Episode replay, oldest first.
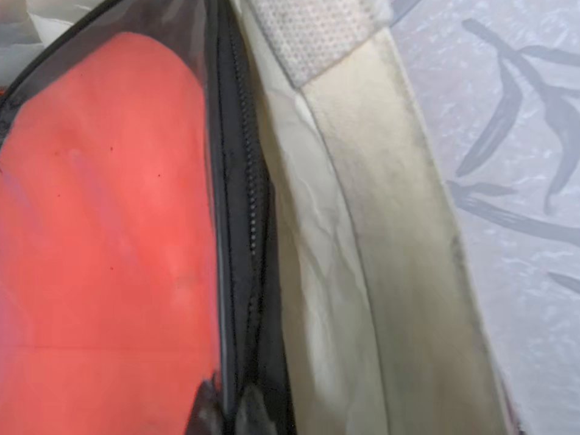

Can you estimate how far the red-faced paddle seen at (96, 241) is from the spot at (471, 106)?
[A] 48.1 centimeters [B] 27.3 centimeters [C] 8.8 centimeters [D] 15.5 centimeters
A

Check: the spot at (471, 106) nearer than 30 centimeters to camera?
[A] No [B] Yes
A

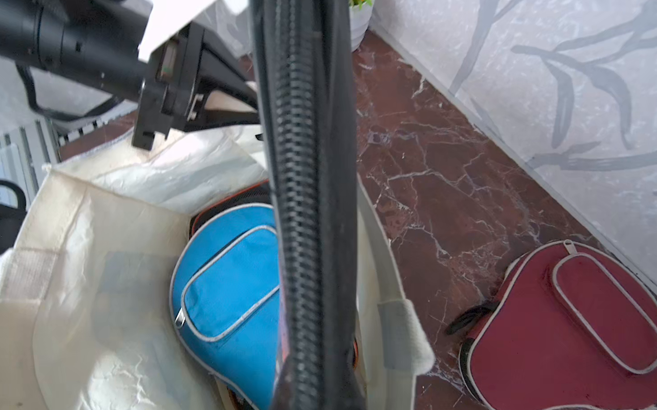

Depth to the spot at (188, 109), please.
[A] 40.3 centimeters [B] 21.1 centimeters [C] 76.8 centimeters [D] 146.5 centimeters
B

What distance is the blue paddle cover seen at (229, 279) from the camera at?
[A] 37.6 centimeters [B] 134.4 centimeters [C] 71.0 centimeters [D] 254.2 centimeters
A

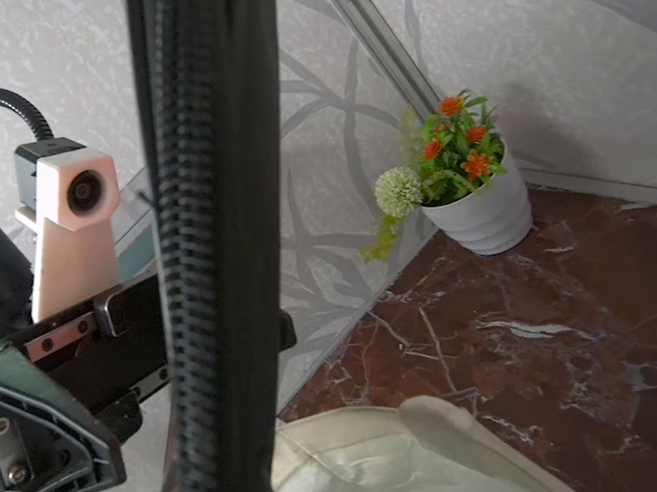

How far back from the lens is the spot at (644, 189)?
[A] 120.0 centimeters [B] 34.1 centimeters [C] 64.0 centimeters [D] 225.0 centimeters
C

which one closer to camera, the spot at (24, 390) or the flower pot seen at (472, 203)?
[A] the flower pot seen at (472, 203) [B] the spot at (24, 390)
B

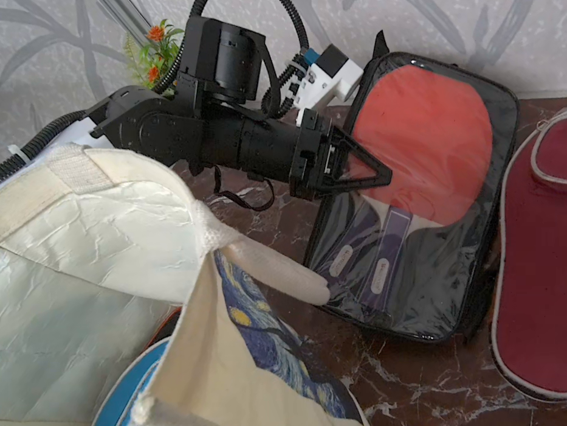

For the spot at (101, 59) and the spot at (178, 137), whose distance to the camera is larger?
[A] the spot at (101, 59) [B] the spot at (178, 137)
A

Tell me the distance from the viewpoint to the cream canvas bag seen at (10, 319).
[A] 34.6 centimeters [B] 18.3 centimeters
A

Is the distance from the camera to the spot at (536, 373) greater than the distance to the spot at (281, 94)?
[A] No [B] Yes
A

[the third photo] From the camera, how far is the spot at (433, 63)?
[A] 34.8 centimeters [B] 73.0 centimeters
B

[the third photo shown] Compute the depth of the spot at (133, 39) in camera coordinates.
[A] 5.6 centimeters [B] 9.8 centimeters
A

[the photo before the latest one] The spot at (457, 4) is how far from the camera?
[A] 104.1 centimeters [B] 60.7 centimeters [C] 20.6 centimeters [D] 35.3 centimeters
B

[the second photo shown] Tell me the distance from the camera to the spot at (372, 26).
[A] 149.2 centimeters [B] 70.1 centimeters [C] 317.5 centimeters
B

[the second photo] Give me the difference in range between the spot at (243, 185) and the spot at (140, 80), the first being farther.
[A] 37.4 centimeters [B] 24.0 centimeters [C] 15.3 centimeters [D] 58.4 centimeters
B

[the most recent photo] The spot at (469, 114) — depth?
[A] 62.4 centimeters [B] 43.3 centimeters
B

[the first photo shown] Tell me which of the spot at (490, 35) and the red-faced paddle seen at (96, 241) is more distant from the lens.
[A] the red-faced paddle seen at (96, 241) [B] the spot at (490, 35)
B

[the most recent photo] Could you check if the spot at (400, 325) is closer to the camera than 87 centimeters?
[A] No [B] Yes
B

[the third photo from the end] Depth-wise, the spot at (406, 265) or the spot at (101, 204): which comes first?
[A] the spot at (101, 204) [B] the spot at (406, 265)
A

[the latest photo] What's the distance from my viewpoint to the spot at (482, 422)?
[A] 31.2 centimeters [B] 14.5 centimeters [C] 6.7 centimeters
A

